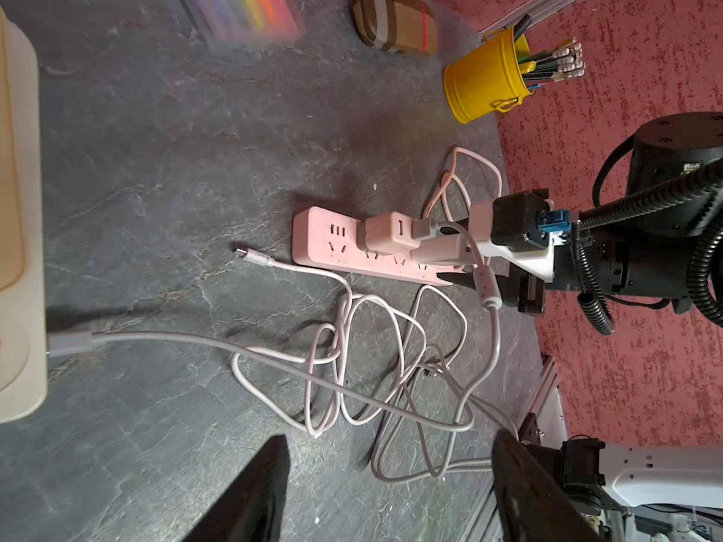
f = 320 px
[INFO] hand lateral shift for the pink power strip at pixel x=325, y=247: left by 0.054 metres
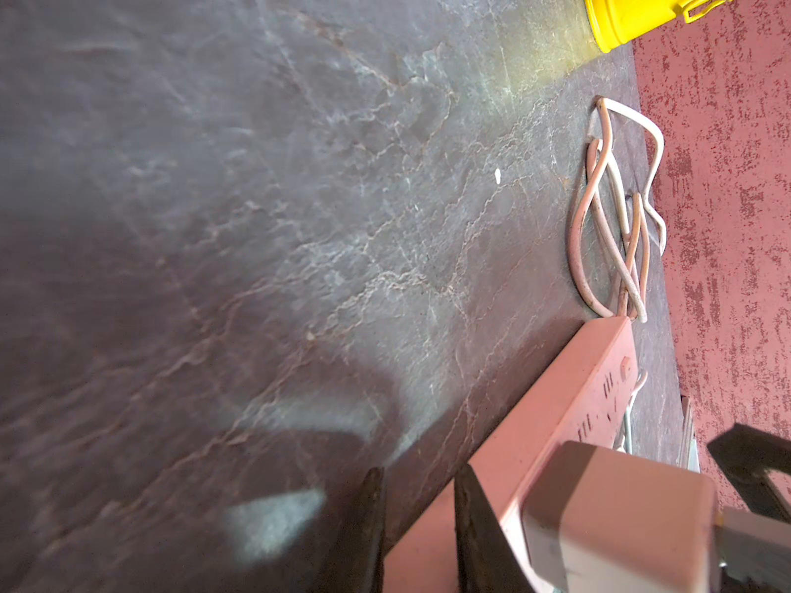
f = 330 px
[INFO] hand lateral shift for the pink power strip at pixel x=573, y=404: right by 0.066 metres
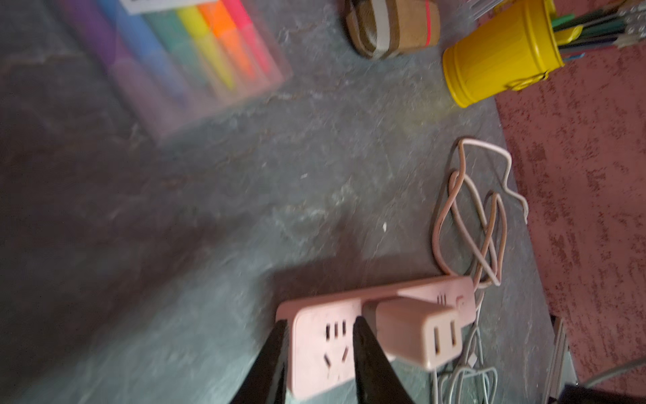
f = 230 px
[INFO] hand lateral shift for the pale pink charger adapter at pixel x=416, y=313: right by 0.052 metres
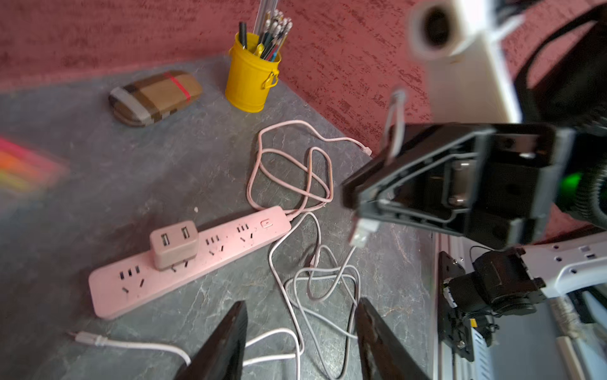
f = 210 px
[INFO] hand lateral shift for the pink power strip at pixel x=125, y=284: left by 0.174 metres
